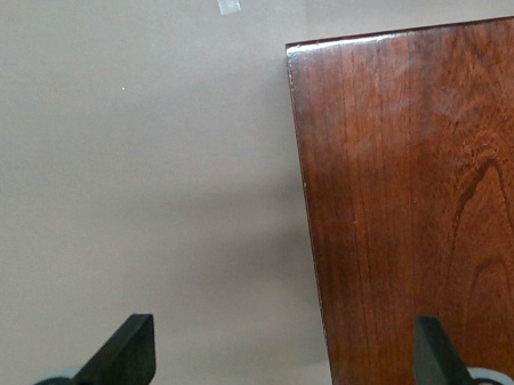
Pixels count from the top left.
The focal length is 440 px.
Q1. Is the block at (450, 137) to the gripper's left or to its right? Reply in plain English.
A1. To line up with the block at (450, 137), the gripper must shift right.

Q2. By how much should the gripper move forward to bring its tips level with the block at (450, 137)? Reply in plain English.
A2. In the pointing direction, the distance still to close between the jaws and the block at (450, 137) is 205 mm.

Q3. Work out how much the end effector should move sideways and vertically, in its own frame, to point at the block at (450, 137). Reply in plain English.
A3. To center the block at (450, 137) on the tool axis, the gripper moves 123 mm to the right and 62 mm up.

